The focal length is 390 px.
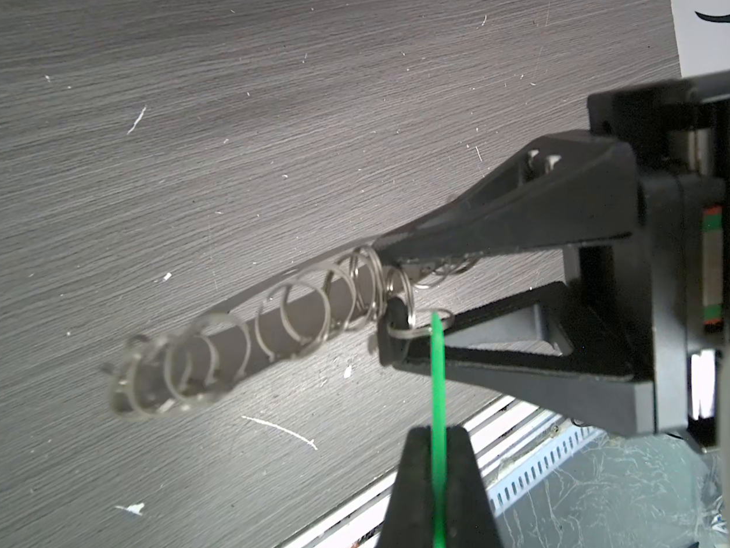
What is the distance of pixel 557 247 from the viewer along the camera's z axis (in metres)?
0.093

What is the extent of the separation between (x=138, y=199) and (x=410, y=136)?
0.240 meters

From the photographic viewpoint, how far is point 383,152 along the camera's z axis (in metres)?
0.384

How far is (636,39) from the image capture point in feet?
1.478

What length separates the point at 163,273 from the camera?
0.352m

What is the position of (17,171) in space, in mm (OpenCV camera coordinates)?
(-240, -70, 318)

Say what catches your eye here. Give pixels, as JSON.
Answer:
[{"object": "keyring", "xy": [262, 333]}]

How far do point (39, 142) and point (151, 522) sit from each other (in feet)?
0.960

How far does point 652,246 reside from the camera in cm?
8.4

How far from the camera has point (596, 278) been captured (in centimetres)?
12.8

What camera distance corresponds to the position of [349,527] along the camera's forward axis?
1.423 ft

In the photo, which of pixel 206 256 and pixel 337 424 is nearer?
pixel 206 256

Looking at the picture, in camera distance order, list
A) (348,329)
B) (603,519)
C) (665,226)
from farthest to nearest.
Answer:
(603,519)
(348,329)
(665,226)

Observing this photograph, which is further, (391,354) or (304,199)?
(304,199)

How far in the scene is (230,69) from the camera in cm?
33.9

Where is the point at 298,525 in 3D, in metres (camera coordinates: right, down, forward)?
(-0.058, 0.223, 0.419)

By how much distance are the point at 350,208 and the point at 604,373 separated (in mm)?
305

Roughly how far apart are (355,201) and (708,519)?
787 millimetres
